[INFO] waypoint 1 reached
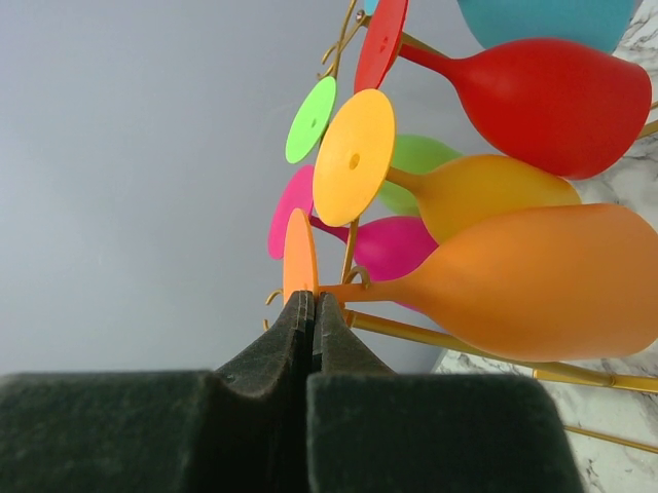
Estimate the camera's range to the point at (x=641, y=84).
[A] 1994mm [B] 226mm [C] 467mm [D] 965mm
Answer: B
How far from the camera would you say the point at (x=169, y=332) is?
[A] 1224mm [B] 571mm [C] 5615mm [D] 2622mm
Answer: B
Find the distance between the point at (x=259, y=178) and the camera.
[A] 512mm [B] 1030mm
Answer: A
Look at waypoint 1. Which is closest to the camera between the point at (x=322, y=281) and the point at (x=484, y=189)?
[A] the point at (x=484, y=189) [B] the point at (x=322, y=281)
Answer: A
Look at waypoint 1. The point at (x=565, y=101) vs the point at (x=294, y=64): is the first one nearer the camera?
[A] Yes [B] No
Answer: A
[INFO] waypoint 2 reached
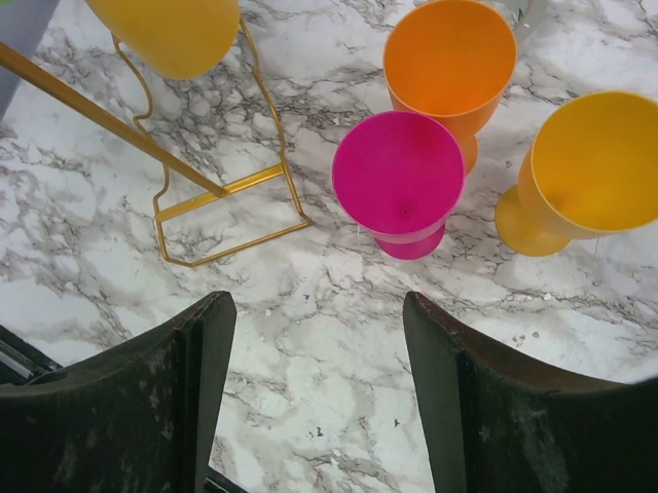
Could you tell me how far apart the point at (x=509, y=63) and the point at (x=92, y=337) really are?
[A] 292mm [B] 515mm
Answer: B
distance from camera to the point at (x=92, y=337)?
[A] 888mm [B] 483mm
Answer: B
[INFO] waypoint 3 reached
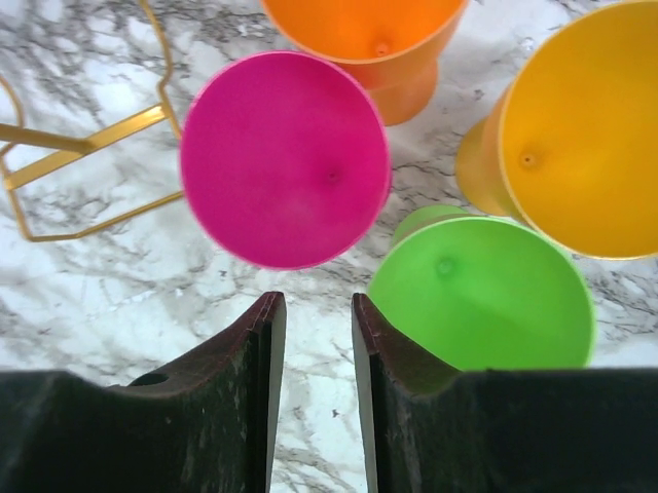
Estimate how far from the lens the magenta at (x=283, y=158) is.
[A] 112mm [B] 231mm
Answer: B
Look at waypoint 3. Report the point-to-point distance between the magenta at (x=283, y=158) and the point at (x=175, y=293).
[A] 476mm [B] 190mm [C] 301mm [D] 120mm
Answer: B
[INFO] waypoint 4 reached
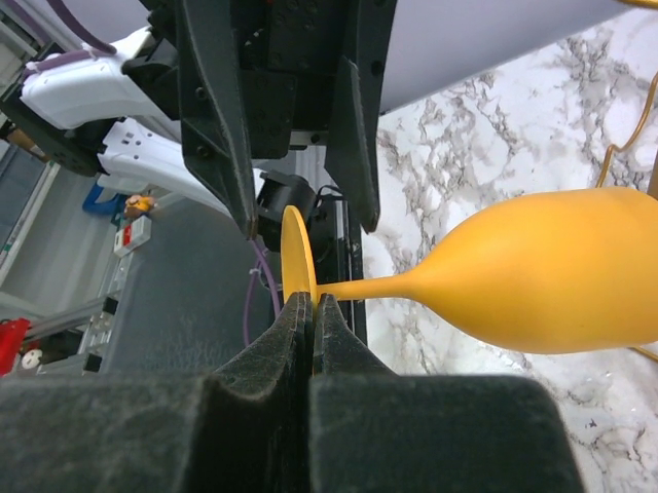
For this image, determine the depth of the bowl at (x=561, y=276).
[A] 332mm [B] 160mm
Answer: B
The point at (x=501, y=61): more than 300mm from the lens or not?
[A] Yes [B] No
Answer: A
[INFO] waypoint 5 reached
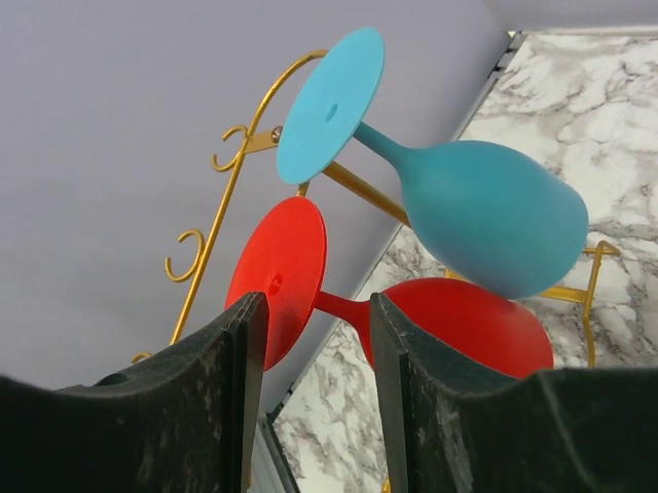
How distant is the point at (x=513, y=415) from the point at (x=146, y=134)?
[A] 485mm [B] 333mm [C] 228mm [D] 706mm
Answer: A
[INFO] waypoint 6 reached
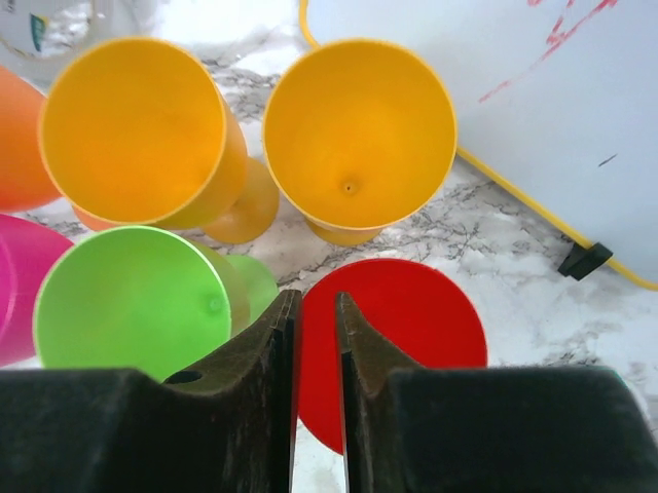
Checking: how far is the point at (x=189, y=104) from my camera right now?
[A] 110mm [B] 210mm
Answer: B
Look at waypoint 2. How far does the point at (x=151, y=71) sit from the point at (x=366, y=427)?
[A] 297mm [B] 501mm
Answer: B
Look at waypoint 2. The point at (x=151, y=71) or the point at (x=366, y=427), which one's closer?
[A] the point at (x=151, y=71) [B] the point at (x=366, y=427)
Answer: B
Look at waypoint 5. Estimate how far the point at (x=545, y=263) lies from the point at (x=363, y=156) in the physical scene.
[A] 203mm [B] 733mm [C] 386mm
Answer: C
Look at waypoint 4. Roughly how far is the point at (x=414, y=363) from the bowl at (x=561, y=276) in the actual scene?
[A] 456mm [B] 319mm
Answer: B
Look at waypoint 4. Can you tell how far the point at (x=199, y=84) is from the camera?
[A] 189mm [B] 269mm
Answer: A
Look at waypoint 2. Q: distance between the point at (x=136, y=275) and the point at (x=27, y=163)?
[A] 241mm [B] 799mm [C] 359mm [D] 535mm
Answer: A
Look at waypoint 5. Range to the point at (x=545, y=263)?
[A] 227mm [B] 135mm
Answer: A
